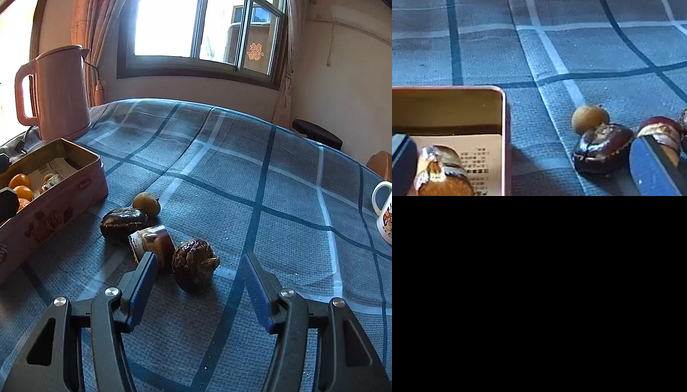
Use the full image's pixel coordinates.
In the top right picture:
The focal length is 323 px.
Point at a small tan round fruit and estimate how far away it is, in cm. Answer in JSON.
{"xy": [589, 118], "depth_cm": 23.1}
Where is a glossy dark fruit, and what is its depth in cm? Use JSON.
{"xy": [602, 149], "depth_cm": 19.4}
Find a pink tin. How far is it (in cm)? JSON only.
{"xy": [406, 95], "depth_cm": 21.8}
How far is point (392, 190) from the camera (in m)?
0.085
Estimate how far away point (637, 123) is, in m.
0.247
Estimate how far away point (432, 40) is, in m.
0.363
